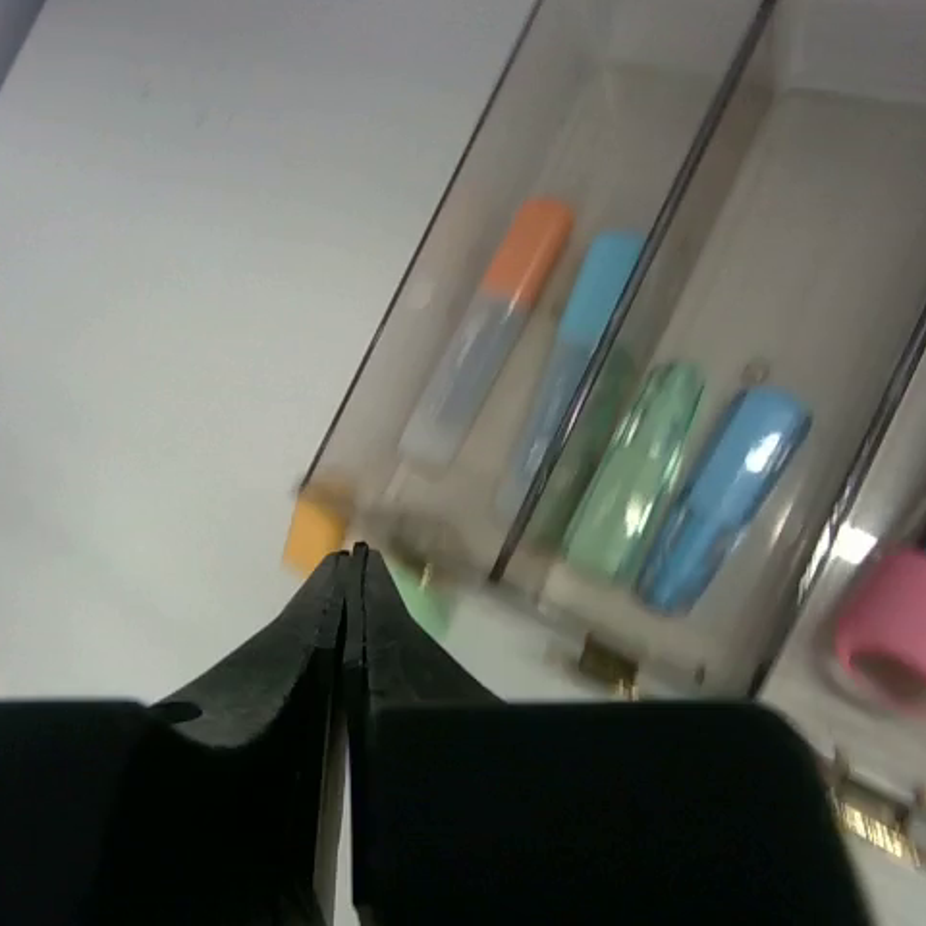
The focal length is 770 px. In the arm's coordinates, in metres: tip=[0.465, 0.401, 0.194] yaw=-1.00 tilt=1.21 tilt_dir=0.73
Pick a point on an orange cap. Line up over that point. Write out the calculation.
Orange cap: at (537, 236)
Where the gripper would land: (533, 634)
Gap right in the image ≈ 0.020 m
Gap up in the image ≈ 0.150 m
Image right, in the arm's axes = (cos(yaw), sin(yaw)) = (cos(-1.00), sin(-1.00)) = (0.540, -0.841)
Image up, in the arm's axes = (-sin(yaw), cos(yaw)) = (0.841, 0.540)
Move = gap right · image right + gap up · image up = 0.020 · (0.540, -0.841) + 0.150 · (0.841, 0.540) = (0.137, 0.064) m
Goal = tip + move = (0.465, 0.401) + (0.137, 0.064) = (0.602, 0.465) m
Distance to move = √(0.137² + 0.064²) = 0.151 m
Lined up before moving (within 0.02 m)? 0.151 ≥ 0.02, so no
